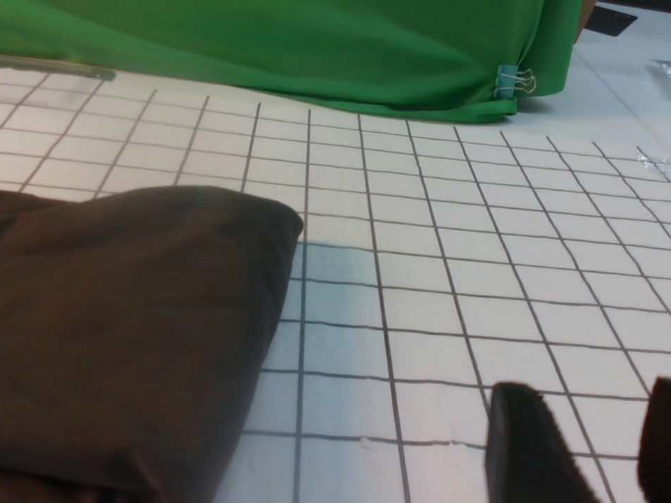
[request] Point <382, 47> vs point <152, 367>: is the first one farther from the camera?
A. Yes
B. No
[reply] A
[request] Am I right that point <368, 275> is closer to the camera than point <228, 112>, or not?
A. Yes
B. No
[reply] A
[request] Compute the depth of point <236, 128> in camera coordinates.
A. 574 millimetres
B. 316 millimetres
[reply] A
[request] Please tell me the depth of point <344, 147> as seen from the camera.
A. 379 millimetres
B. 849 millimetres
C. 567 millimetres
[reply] C
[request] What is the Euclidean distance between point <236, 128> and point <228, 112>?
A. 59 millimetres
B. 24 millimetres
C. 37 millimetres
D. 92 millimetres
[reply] C
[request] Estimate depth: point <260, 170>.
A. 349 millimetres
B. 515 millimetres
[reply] B
